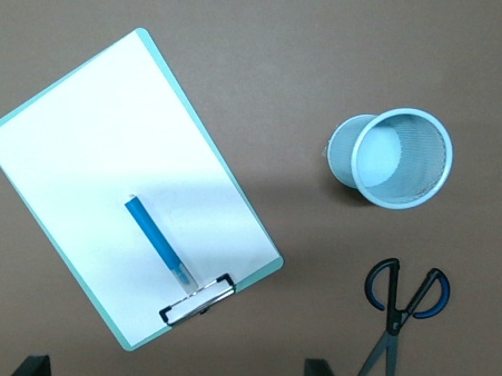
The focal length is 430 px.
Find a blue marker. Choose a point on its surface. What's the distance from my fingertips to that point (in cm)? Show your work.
Where the fingertips would meet: at (181, 370), depth ≈ 16.4 cm
Blue marker: at (134, 205), depth ≈ 48.1 cm
Ahead = object depth − fingertip depth = 48.1 − 16.4 = 31.7 cm
Right of the fingertips ≈ -7.4 cm
Down from the fingertips ≈ -6.9 cm
Distance = √(ahead² + right² + down²) = √(31.7² + (-7.4)² + (-6.9)²) = 33.3 cm
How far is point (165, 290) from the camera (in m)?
0.511
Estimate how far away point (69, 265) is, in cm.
50.9
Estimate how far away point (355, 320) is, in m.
0.513
